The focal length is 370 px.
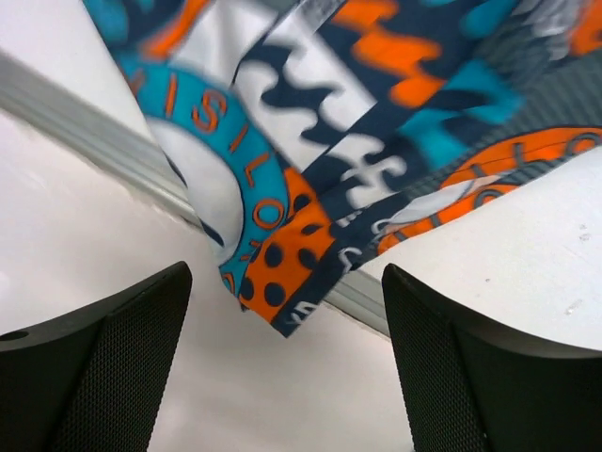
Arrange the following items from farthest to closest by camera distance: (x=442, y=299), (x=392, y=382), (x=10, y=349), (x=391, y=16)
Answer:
(x=392, y=382) → (x=391, y=16) → (x=442, y=299) → (x=10, y=349)

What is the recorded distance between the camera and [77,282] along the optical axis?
0.801 feet

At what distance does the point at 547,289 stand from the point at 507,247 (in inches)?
1.82

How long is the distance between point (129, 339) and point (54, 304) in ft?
0.644

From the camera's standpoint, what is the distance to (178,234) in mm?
236

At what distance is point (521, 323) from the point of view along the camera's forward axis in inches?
10.30

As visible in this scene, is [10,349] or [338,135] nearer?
[10,349]

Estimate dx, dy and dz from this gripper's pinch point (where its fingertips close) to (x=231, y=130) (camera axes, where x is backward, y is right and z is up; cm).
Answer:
(-6.1, -3.3, 7.4)

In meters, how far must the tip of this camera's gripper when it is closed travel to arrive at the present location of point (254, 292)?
0.064

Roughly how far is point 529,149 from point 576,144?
2.6 cm

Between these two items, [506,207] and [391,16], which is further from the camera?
[506,207]

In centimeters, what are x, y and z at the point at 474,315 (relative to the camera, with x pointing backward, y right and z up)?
(-9.5, 4.5, -2.2)

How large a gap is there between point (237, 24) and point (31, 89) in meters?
0.128

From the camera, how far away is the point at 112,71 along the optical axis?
211 mm

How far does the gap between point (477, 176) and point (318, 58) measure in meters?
0.119

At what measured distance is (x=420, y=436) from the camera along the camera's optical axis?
10.5cm

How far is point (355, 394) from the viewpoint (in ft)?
0.895

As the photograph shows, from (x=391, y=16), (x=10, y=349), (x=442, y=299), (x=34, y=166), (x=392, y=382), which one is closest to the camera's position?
(x=10, y=349)

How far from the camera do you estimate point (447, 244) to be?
24.3cm

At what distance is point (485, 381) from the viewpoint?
2.70 inches

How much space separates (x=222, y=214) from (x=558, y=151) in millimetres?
204

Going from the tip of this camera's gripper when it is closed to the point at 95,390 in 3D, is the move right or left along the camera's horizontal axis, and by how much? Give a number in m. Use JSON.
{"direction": "left", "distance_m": 0.040}

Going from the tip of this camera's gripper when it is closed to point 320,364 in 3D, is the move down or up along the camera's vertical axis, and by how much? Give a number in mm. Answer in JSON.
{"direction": "down", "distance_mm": 79}

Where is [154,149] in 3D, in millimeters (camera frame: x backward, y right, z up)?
(-224, -90, 50)

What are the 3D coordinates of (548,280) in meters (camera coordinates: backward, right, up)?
(-0.251, 0.171, -0.033)

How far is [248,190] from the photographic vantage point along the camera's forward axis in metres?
0.220

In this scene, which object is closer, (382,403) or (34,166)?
(34,166)
